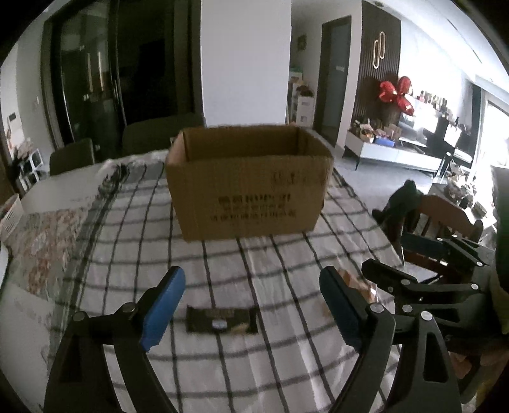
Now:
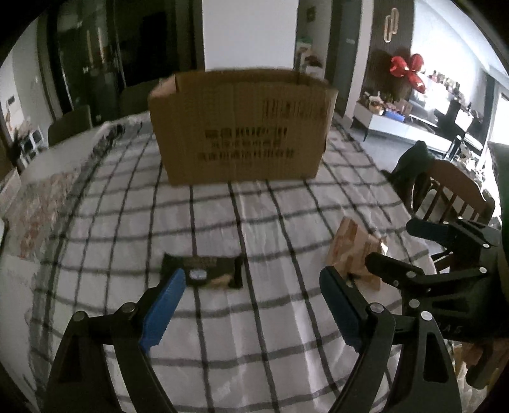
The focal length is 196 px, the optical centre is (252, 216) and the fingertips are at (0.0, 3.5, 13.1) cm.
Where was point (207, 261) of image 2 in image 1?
[226, 312]
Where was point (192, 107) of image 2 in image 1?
[207, 178]
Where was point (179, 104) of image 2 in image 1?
[195, 175]
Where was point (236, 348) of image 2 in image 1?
[255, 380]
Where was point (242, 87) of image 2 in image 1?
[252, 161]
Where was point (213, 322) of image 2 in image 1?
[235, 361]
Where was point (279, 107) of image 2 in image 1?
[284, 177]
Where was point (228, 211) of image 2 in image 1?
[239, 266]
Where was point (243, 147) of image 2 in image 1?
[252, 210]
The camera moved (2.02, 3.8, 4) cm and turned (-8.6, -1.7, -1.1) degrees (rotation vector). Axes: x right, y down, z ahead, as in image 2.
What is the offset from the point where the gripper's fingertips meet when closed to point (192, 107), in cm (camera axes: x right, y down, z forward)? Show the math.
Match in image 1: (207, 178)
Lens distortion: too large to triangulate
Depth ≈ 19.0 cm
Right of the camera ≈ -6.7 cm
Down from the camera ≈ -12.3 cm
Offset = (right, down, depth) - fingertips = (-6.7, -12.3, 19.0) - (0.0, 3.5, 13.1) = (-6.7, -15.8, 5.9) cm
Between the fingers? no
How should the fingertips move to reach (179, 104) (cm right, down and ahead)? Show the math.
Match in image 1: (195, 175)
Lens distortion: too large to triangulate
Depth ≈ 18.4 cm
Right of the camera ≈ -8.2 cm
Down from the camera ≈ -12.6 cm
Offset = (right, down, depth) - fingertips = (-8.2, -12.6, 18.4) - (0.0, 3.5, 13.1) = (-8.2, -16.1, 5.3) cm
Between the fingers? no
